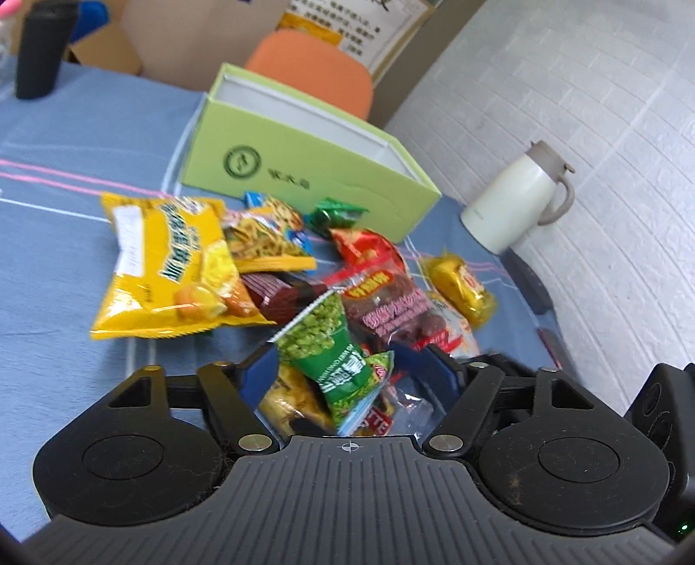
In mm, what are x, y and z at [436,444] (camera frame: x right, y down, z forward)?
(18, 37, 61)

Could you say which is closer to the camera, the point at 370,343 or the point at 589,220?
the point at 370,343

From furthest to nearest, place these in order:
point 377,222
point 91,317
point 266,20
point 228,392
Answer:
1. point 266,20
2. point 377,222
3. point 91,317
4. point 228,392

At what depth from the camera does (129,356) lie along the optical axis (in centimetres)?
15.0

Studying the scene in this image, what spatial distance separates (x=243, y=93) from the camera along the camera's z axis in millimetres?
354

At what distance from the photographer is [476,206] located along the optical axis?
651 mm

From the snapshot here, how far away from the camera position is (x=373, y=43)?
0.944m

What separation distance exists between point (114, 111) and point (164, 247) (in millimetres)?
291

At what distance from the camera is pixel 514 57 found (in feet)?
2.401

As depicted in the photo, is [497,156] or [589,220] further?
[497,156]

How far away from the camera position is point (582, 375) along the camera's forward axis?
517mm

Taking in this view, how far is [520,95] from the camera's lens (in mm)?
717

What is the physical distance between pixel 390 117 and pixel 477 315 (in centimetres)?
106.0

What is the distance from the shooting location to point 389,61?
1014 millimetres

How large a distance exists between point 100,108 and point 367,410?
42.6 centimetres

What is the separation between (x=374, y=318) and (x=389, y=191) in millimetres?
182

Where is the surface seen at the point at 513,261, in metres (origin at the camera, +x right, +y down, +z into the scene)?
(0.342, -0.026, 0.641)

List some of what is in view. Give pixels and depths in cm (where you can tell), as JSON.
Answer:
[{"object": "green pea packet", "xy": [330, 348], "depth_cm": 16.3}, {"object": "open light-green box", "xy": [304, 161], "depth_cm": 29.4}, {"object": "black cup", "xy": [39, 48]}, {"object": "cream thermos jug", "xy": [517, 204], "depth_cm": 58.8}, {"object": "big yellow bag", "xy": [165, 265], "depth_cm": 14.4}, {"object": "small yellow packet", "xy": [461, 283], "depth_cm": 38.2}]
